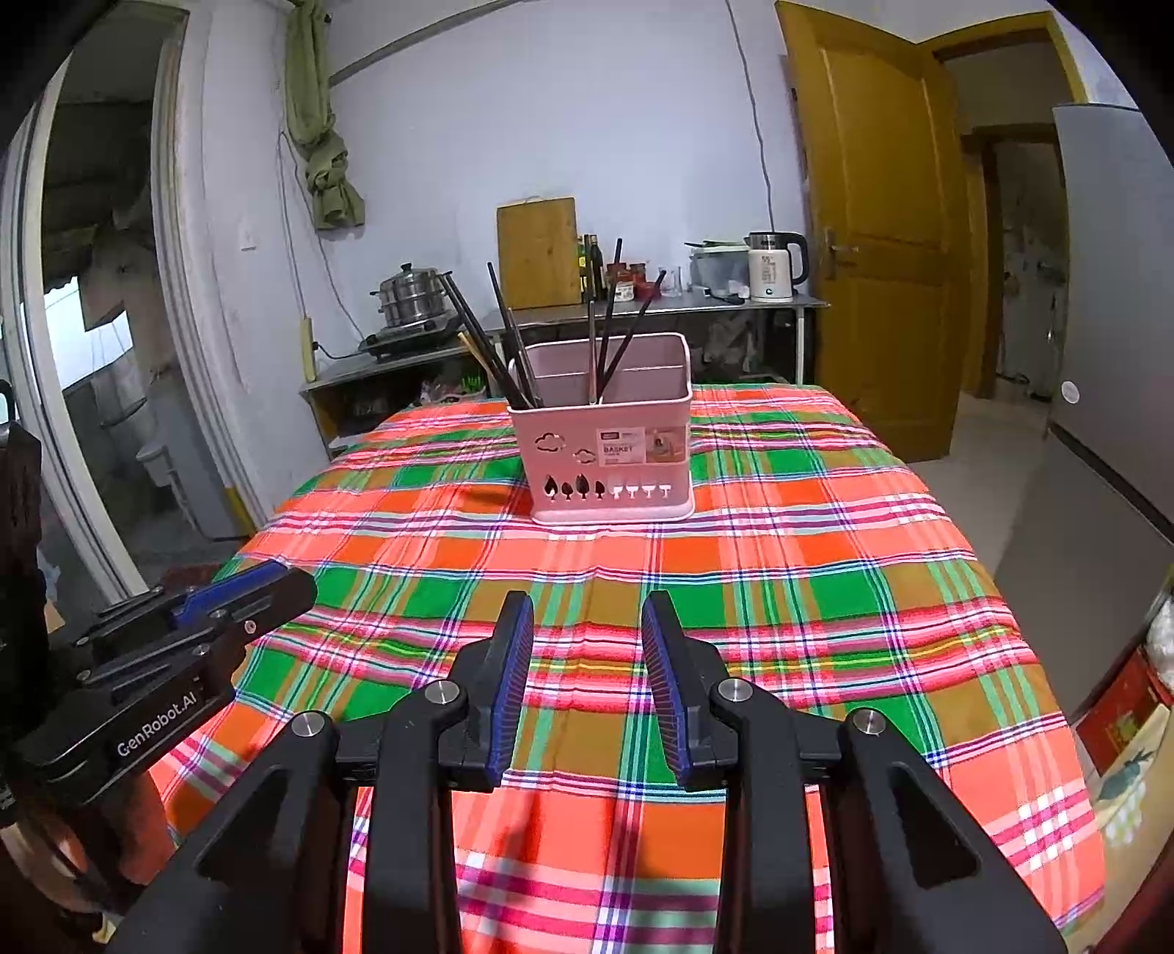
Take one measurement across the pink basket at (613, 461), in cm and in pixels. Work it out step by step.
Real span ≈ 14.1 cm
Edge pixels: (516, 436), (689, 425)
Span in the image = √((689 - 516)² + (436 - 425)²) = 173 px
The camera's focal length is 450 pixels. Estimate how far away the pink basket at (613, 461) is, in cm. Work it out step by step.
Depth = focal length · real span / span in the image = 450 · 14.1 / 173 = 36.7 cm
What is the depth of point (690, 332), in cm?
165.0
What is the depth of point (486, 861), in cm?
16.2
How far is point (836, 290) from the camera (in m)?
1.327
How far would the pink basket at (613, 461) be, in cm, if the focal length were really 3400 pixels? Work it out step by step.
Depth = focal length · real span / span in the image = 3400 · 14.1 / 173 = 277.1 cm
